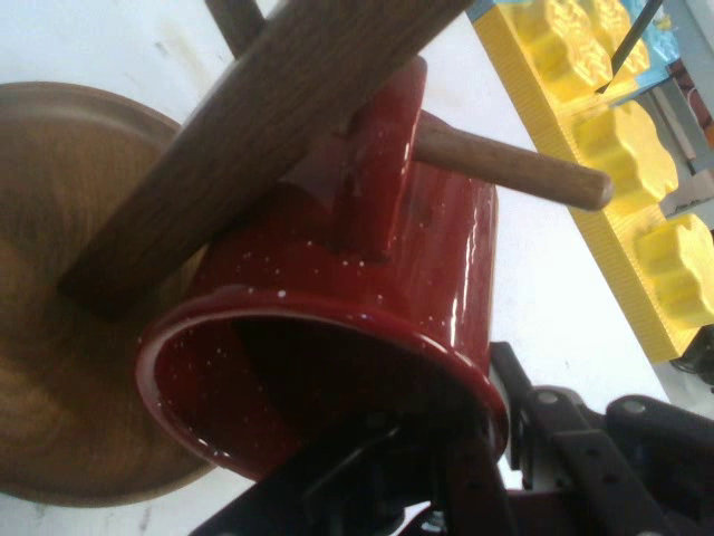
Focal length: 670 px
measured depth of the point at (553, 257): 473 mm.
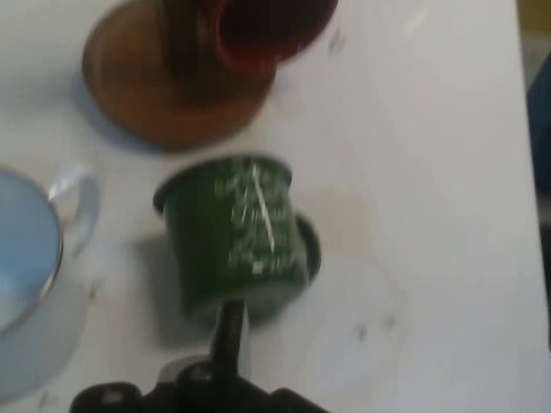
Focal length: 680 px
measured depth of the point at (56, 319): 376 mm.
